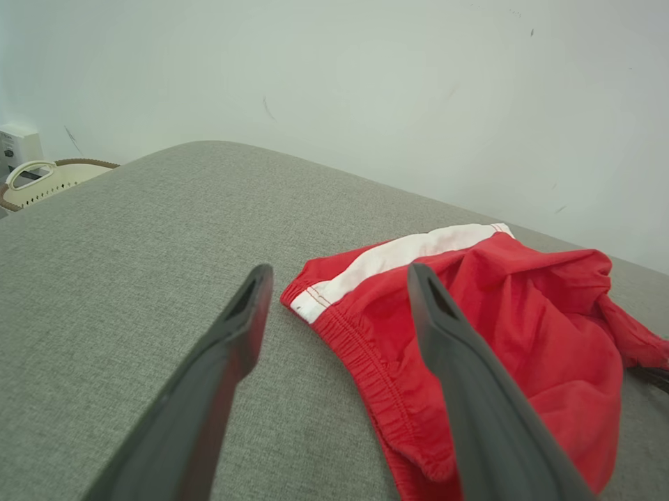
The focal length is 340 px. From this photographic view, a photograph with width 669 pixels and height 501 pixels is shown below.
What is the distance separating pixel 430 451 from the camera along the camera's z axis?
0.510ft

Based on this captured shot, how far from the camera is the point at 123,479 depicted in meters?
0.049

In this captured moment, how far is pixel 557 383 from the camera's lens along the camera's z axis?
6.81 inches

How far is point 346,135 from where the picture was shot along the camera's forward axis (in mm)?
580

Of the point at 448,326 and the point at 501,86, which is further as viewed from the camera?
the point at 501,86

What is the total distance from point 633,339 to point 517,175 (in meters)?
0.411

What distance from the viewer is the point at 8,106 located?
2.272 feet

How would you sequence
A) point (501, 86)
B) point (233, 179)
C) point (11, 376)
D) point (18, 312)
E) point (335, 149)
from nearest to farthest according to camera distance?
point (11, 376) < point (18, 312) < point (233, 179) < point (501, 86) < point (335, 149)

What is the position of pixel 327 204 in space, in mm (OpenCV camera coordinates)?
(-8, -46, 342)

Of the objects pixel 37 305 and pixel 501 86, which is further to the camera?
pixel 501 86

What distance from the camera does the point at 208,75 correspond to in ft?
1.898

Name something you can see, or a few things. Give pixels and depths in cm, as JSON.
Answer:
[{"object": "waistband", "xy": [364, 348], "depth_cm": 18.1}]

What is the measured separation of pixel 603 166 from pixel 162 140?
2.581 ft

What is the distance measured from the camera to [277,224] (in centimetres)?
29.2

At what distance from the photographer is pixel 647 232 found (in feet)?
1.845

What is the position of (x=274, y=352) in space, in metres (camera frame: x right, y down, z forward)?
(-0.035, 0.058, 0.195)

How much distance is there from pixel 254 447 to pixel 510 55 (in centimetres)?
57.7

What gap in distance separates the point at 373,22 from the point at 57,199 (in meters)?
0.474
